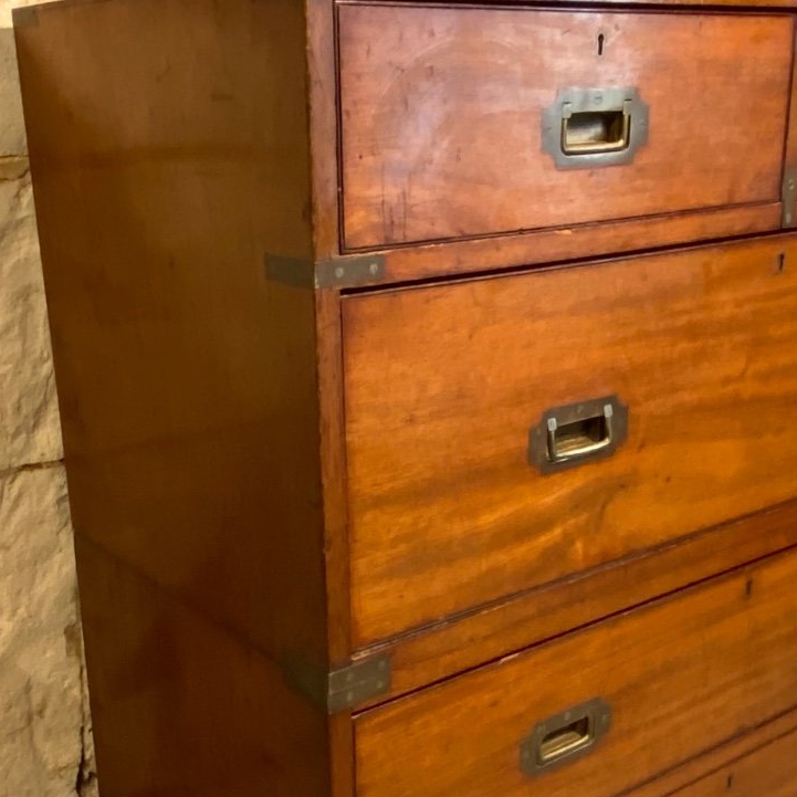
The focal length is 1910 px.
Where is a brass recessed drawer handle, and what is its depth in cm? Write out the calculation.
Pixel: (595, 126)
Edges: (542, 138), (648, 114)
Apparent span = sqrt((648 - 542)^2 + (138 - 114)^2) = 109 px
Actual span ≈ 9.2 cm
Distance from the camera = focal length * actual span / apparent span = 1910 * 9.2 / 109 = 161.2 cm
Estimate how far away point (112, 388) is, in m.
1.799
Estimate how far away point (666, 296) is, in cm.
172.0
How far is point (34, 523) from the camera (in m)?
2.084
